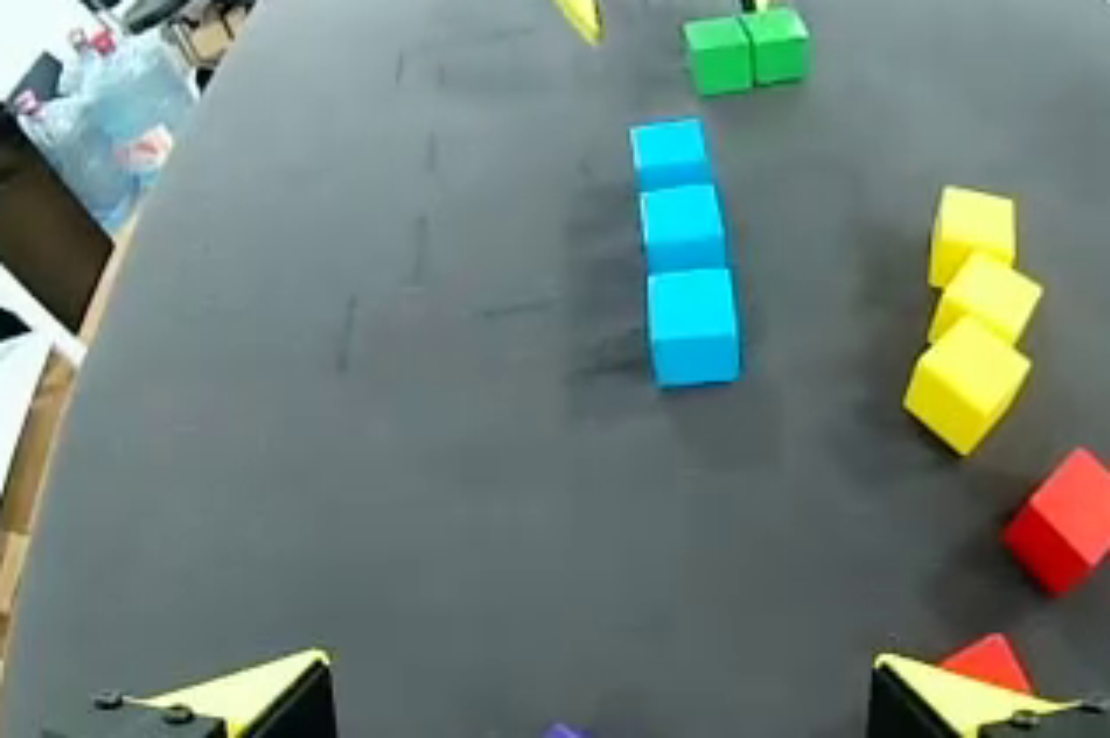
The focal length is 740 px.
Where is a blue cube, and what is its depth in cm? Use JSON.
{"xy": [691, 302], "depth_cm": 25.8}
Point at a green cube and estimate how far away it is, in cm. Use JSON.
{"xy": [716, 40], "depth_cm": 34.4}
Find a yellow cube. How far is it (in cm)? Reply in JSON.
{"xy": [964, 382], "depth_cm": 22.1}
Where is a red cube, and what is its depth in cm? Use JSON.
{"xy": [1080, 512], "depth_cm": 19.1}
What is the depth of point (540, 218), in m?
0.337
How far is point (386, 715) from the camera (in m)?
0.226
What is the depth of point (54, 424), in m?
1.393
